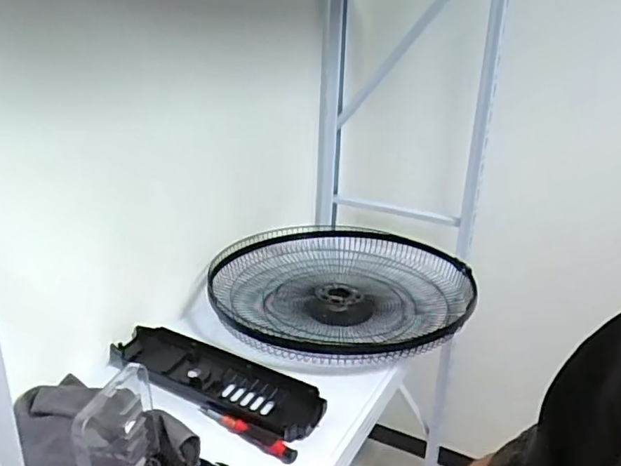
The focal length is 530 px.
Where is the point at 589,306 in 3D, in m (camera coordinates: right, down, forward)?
(0.745, 0.197, 1.402)

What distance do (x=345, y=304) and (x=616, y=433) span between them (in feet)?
2.405

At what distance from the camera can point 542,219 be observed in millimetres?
1308

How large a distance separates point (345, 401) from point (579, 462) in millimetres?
586

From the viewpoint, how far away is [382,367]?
0.837 meters

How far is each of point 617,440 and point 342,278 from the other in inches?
33.40

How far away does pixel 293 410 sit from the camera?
29.10 inches

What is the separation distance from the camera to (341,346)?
78.5 centimetres

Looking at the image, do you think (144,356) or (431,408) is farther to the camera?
(431,408)

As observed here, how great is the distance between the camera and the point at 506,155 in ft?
4.095

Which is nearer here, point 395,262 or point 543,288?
point 395,262

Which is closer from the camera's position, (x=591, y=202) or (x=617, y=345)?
(x=617, y=345)

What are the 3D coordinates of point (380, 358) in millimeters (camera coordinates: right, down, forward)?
(110, 196, 827)

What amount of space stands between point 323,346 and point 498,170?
71.1 centimetres

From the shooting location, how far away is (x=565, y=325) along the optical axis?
4.553 feet

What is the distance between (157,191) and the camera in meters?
1.317

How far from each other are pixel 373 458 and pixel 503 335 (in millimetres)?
768

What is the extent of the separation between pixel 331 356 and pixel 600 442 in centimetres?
55.4

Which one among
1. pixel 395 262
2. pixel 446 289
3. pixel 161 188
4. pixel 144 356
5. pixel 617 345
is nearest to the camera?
pixel 617 345

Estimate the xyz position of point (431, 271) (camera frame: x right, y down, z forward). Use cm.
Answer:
(25.5, 8.0, 110.6)

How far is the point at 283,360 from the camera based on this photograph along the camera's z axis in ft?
2.715

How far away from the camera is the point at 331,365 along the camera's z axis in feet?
2.664

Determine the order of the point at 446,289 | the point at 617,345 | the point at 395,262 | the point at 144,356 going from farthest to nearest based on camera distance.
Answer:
the point at 395,262
the point at 446,289
the point at 144,356
the point at 617,345
